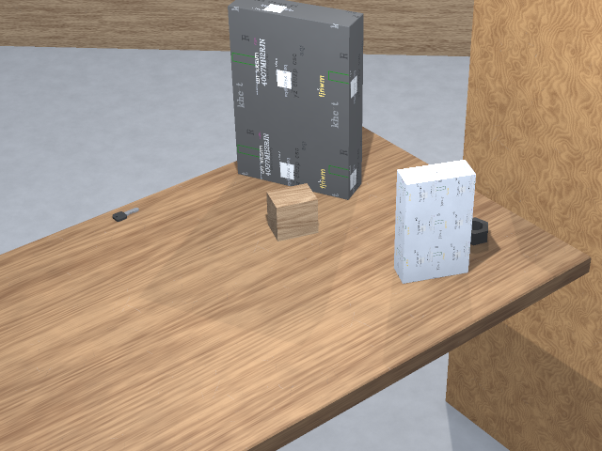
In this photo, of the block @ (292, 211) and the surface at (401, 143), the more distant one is the surface at (401, 143).
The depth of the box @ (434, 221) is 1.46 m.
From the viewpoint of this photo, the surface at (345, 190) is 1.68 m away.
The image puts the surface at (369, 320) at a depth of 1.45 m.
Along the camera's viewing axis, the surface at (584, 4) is 1.80 m out.
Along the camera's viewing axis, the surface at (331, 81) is 1.59 m out.
